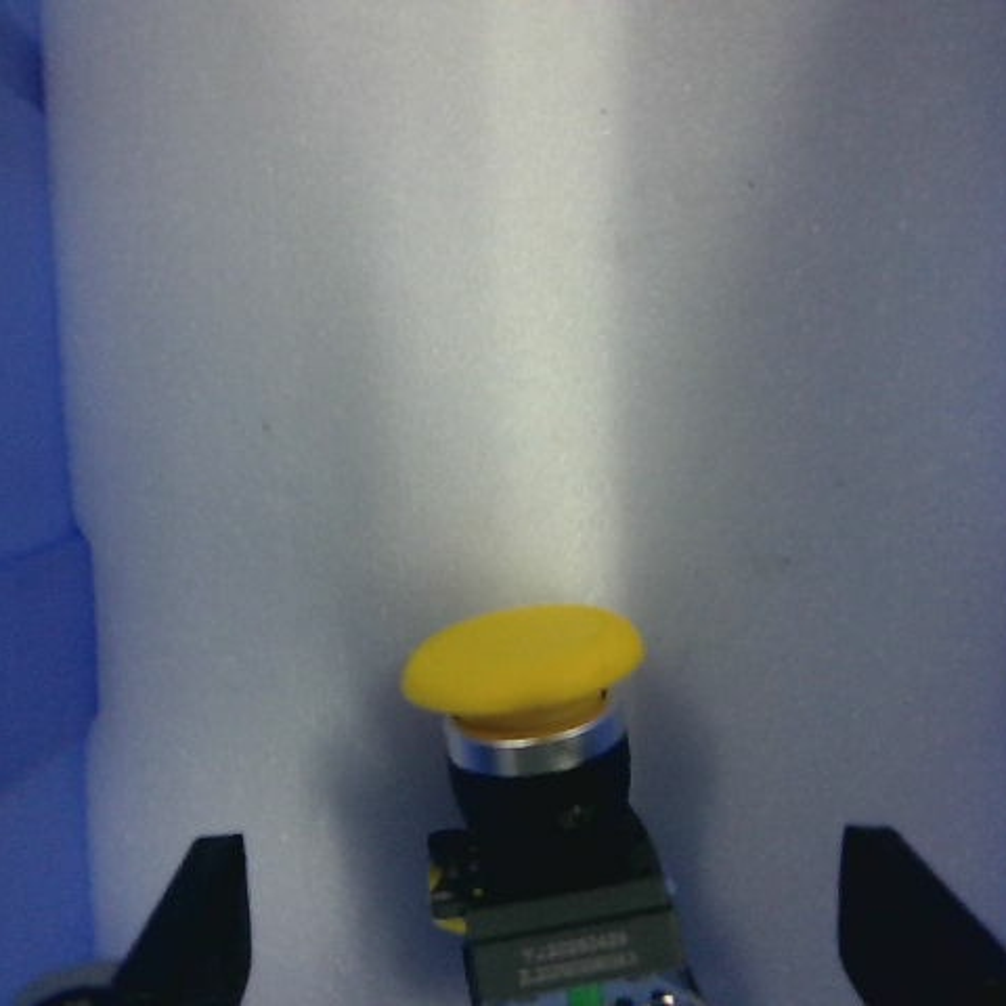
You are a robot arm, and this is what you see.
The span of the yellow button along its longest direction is 42 mm.
